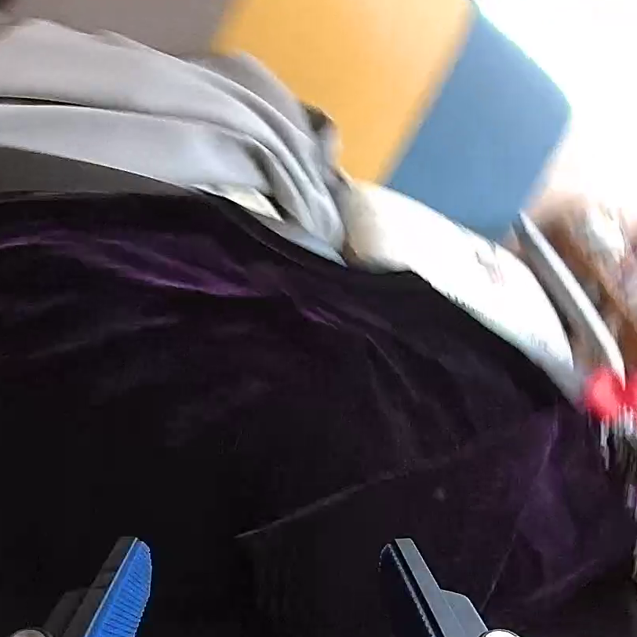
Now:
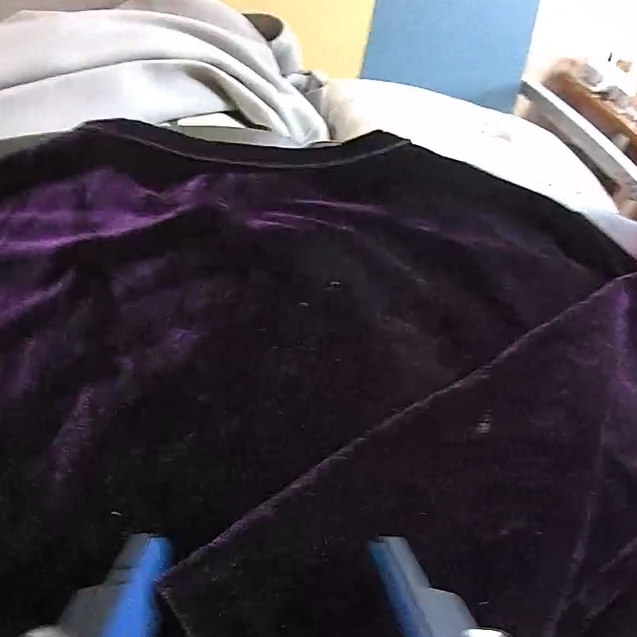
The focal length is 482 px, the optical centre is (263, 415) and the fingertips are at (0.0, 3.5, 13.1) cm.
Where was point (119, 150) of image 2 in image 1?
[216, 222]
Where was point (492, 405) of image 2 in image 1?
[449, 482]
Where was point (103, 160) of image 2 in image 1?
[203, 226]
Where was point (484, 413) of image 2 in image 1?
[442, 486]
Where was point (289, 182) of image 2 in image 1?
[329, 286]
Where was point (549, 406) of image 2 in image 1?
[488, 491]
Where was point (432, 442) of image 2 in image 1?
[408, 495]
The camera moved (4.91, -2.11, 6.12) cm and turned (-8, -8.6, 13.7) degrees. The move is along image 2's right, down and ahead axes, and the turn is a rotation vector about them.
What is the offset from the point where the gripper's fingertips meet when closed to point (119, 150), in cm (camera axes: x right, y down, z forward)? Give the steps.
Match in image 1: (216, 222)
Lens distortion: too large to triangulate
Estimated depth ≈ 19.9 cm
Right of the camera ≈ -6.9 cm
Down from the camera ≈ -12.8 cm
Offset = (right, down, depth) - fingertips = (-6.9, -12.8, 19.9) - (0.0, 3.5, 13.1) = (-6.9, -16.3, 6.8) cm
Is that point where the fingertips would close? no
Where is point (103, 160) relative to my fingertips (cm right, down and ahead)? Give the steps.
Match in image 1: (203, 226)
Lens distortion: too large to triangulate
Estimated depth ≈ 19.7 cm
Right of the camera ≈ -7.6 cm
Down from the camera ≈ -12.1 cm
Offset = (right, down, depth) - fingertips = (-7.6, -12.1, 19.7) - (0.0, 3.5, 13.1) = (-7.6, -15.6, 6.6) cm
Is that point where the fingertips would close? no
